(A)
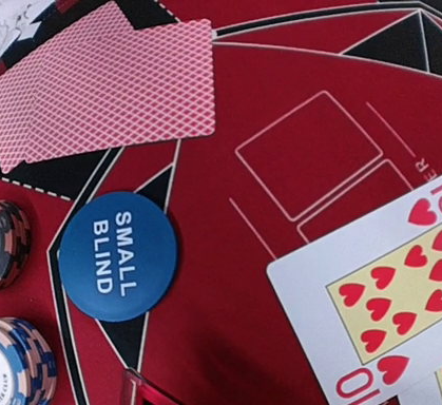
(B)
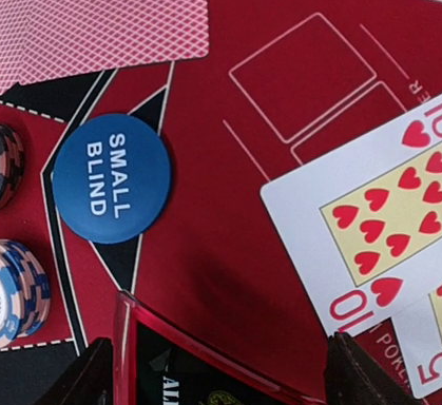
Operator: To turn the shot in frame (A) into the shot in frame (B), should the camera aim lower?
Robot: Yes.
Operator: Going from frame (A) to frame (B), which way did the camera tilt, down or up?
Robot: Down.
